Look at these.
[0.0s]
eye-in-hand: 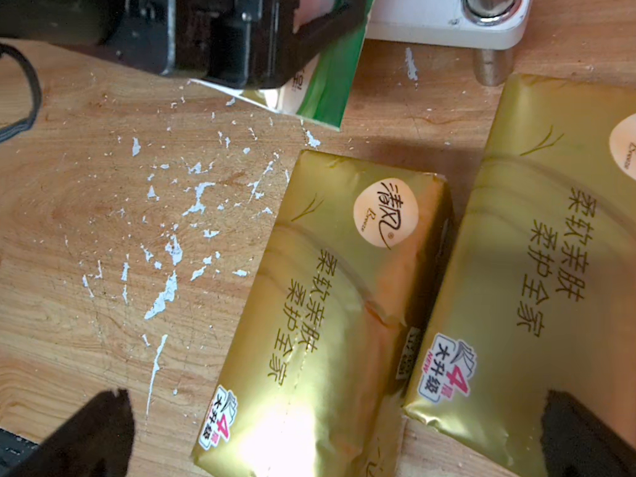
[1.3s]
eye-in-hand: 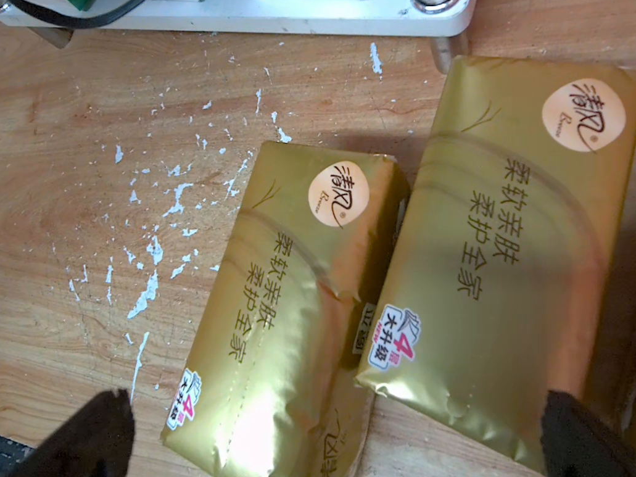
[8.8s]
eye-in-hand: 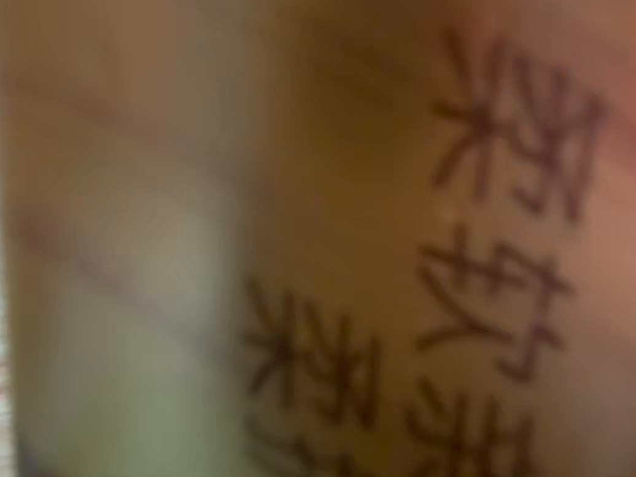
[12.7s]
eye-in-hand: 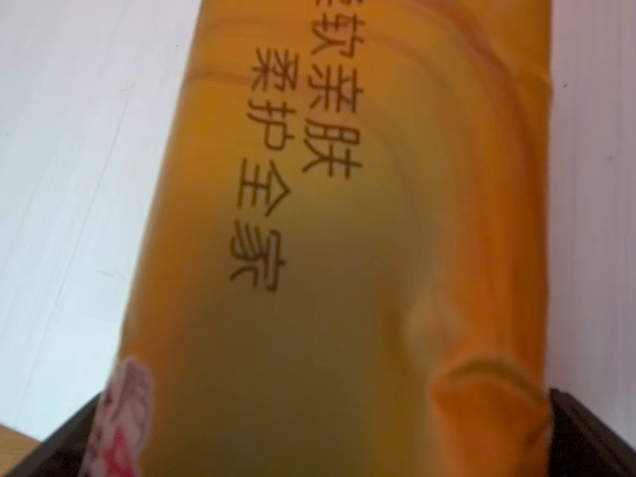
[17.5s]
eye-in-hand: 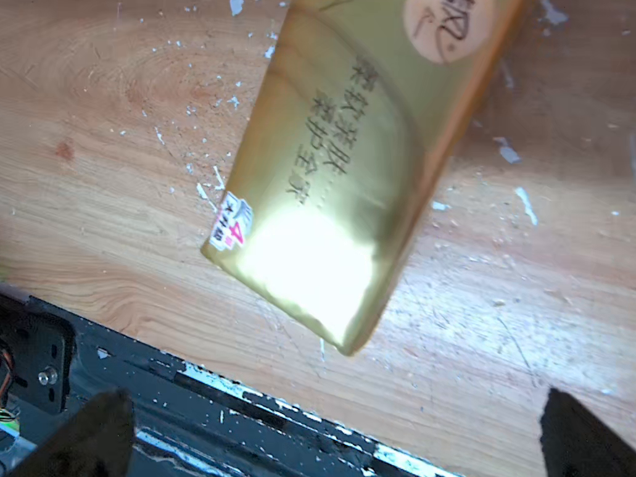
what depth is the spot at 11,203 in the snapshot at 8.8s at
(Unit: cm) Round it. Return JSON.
{"answer_cm": 12}
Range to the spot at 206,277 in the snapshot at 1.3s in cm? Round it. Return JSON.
{"answer_cm": 32}
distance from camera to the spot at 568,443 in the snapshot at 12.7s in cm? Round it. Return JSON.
{"answer_cm": 9}
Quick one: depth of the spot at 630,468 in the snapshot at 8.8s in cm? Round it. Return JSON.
{"answer_cm": 5}
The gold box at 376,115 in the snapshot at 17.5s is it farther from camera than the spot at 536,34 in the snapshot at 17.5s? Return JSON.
{"answer": false}
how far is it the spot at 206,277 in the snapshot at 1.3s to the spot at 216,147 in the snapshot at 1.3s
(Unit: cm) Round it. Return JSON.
{"answer_cm": 10}
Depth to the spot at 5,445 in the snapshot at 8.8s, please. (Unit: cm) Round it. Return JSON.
{"answer_cm": 15}
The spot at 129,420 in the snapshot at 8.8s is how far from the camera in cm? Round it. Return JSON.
{"answer_cm": 5}
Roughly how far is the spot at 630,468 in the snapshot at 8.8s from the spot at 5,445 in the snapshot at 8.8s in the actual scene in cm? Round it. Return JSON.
{"answer_cm": 17}
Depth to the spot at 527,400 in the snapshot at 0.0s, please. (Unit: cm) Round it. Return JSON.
{"answer_cm": 16}
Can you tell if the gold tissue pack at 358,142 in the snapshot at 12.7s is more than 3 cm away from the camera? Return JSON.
{"answer": true}
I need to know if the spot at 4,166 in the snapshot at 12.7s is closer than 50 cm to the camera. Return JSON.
{"answer": true}
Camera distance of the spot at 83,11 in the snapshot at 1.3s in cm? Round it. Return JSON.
{"answer_cm": 36}
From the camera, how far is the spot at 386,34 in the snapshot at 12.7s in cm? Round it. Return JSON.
{"answer_cm": 7}
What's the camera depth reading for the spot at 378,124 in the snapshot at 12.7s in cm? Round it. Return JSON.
{"answer_cm": 7}
